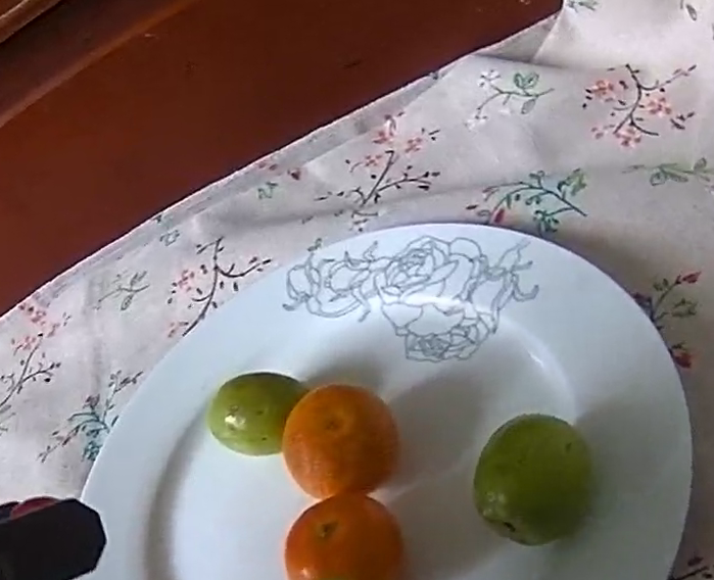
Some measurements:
I wonder if the plate at 598,367 is further away from the camera than the spot at pixel 248,179.
[A] No
[B] Yes
A
Let me know whether the spot at pixel 26,342 is farther from the camera than 6 inches.
[A] Yes
[B] No
A
Please tell me the depth of the spot at pixel 271,429 as seen from the camera.
[A] 9.2 inches
[B] 17.1 inches
A
please estimate depth for the spot at pixel 596,259
[A] 17.6 inches
[B] 9.9 inches
[C] 3.1 inches
[D] 5.5 inches
B
Seen from the camera, which is farther off, the spot at pixel 366,128 or the spot at pixel 339,419?
[A] the spot at pixel 366,128
[B] the spot at pixel 339,419
A
